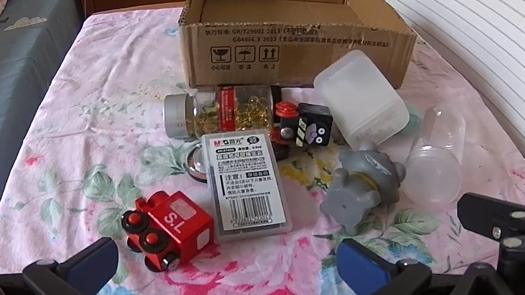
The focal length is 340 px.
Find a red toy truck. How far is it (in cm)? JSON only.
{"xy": [170, 229], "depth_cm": 21.1}
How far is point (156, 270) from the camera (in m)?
0.22
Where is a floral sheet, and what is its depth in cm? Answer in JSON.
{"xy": [97, 148], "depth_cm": 30.2}
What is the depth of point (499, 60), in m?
0.42
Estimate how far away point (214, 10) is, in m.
0.47
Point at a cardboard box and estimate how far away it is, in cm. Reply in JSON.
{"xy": [253, 24], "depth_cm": 30.2}
